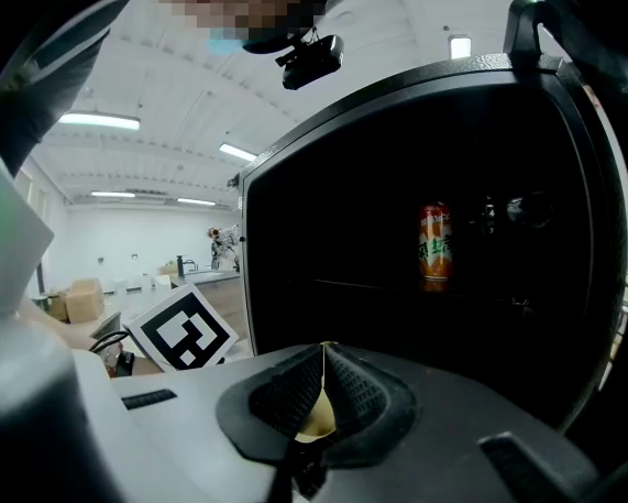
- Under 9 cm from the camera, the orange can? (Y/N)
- N
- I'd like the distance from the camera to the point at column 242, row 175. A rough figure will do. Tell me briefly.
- The range from the camera to the point at column 242, row 175 is 23 cm.
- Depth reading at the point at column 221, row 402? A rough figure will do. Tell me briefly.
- Measured from the camera, the point at column 221, row 402 is 5 cm away.
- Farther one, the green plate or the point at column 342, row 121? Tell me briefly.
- I can't find the green plate in this picture.
